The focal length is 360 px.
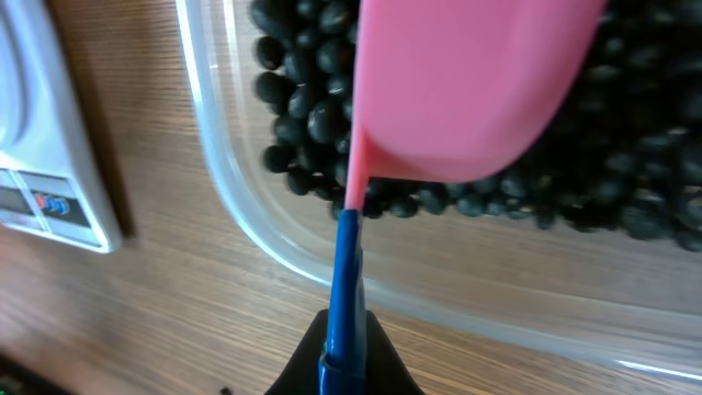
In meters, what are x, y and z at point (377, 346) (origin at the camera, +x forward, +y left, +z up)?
(0.072, -0.006, -0.030)

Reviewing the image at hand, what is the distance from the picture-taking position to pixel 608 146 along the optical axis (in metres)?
0.095

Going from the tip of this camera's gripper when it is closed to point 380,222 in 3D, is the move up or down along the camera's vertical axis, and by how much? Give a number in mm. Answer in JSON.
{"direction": "up", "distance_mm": 23}

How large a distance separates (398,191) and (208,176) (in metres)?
0.135

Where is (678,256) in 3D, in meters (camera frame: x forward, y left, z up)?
(0.125, -0.117, -0.021)

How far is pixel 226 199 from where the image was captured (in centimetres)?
20.8

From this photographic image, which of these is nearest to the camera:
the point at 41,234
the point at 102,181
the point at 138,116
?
the point at 138,116

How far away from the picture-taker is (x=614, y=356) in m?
0.146

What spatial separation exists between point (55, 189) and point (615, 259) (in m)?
0.324

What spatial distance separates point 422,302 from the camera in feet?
0.579

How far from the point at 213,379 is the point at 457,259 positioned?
23.9 cm

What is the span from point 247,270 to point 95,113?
0.143 m

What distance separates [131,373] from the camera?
35.4cm

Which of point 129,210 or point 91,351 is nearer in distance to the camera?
point 129,210

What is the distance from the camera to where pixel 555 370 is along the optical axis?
160 mm

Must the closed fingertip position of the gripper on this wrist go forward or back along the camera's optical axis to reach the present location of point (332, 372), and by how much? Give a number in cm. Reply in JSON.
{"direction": "back", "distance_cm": 3.3}

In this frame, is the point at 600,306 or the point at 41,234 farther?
the point at 41,234

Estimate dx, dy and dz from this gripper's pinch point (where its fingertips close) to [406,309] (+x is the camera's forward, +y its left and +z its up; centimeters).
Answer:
(8.8, -3.1, -2.3)

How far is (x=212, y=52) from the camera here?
0.577ft

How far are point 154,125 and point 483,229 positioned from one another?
19.2 centimetres

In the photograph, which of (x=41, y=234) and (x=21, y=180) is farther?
(x=41, y=234)

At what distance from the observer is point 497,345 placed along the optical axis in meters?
0.168

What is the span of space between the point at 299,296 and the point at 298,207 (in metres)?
0.059

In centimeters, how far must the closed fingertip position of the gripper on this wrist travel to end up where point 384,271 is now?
8.7

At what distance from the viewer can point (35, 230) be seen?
29.1 cm

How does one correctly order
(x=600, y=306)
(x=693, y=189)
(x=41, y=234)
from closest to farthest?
(x=693, y=189)
(x=600, y=306)
(x=41, y=234)

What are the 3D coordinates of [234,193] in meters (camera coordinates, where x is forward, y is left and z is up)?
(0.204, 0.065, 0.002)
